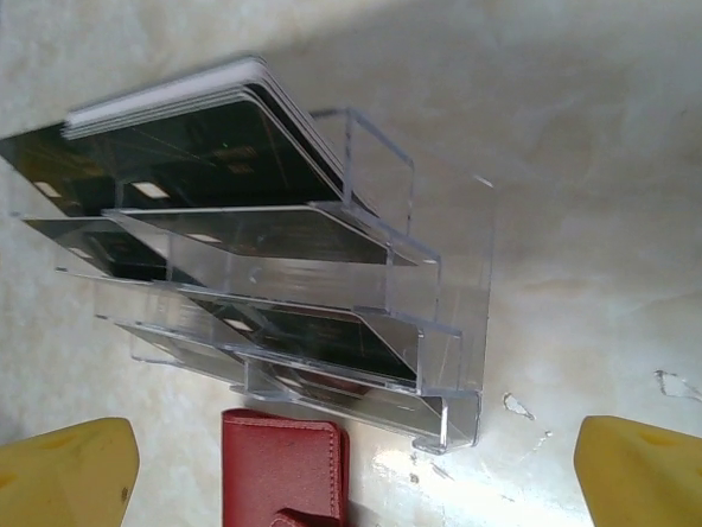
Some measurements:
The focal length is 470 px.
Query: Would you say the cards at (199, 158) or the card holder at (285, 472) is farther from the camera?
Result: the card holder
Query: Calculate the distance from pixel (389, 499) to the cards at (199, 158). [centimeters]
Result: roughly 16.2 centimeters
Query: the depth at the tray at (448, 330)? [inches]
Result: roughly 7.3 inches
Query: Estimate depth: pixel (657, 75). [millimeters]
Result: roughly 153 millimeters
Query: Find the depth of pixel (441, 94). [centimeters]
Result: roughly 19.8 centimeters
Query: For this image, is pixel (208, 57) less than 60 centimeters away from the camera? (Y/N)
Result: Y
